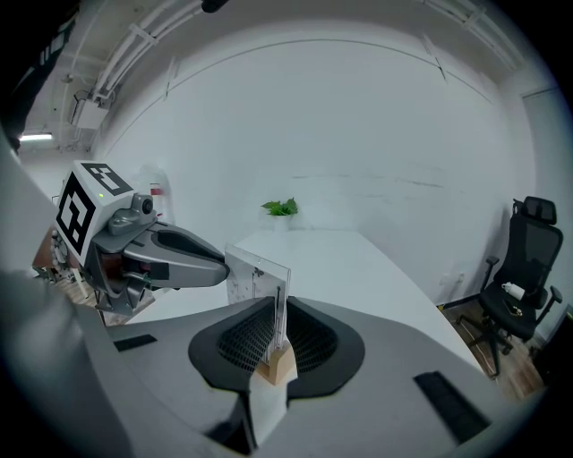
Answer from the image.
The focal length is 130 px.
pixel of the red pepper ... not found
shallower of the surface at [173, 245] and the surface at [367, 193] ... the surface at [173, 245]
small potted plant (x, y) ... [279, 208]
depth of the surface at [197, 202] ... 88.9 centimeters
